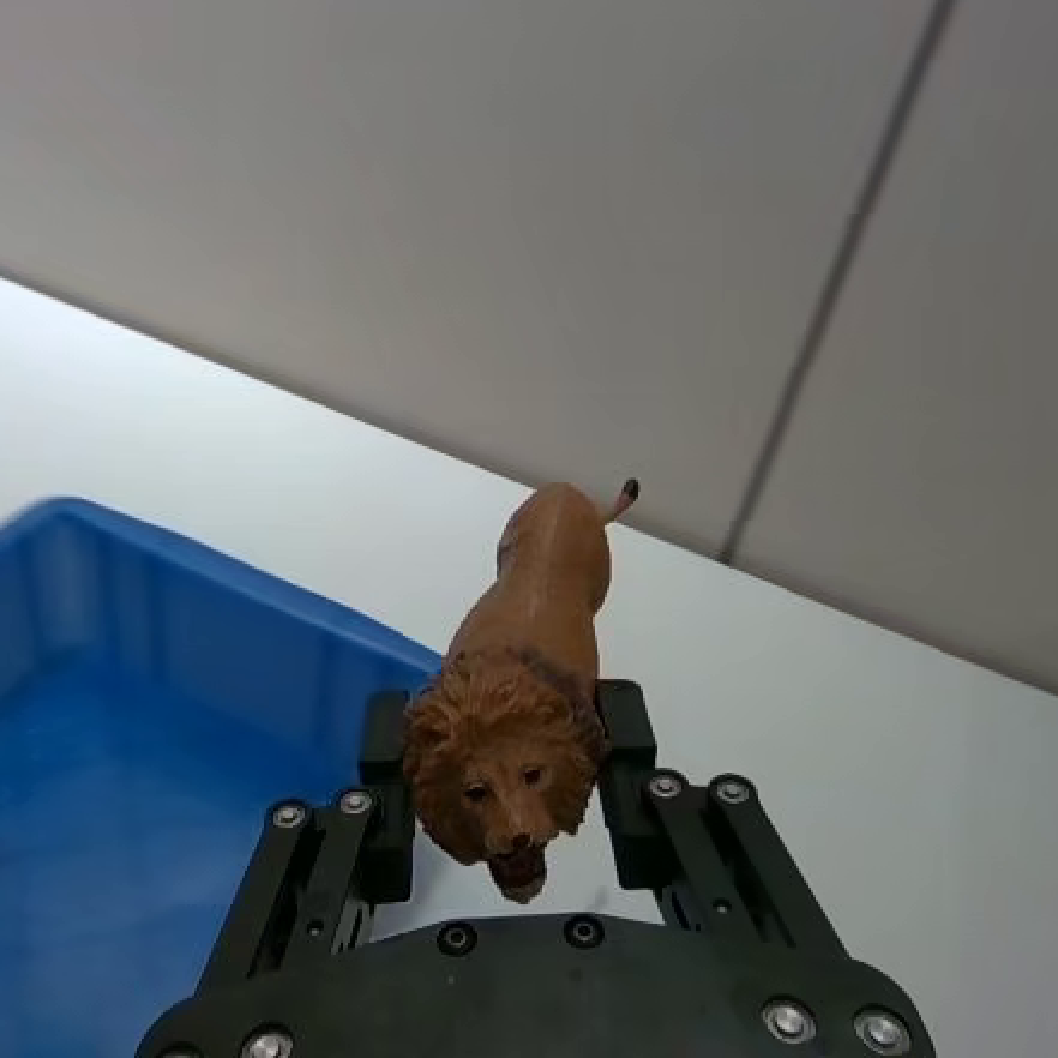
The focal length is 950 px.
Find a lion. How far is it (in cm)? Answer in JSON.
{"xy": [521, 670], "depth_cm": 15.8}
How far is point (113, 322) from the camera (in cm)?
62.2
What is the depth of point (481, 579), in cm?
47.3
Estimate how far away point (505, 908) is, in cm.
32.9
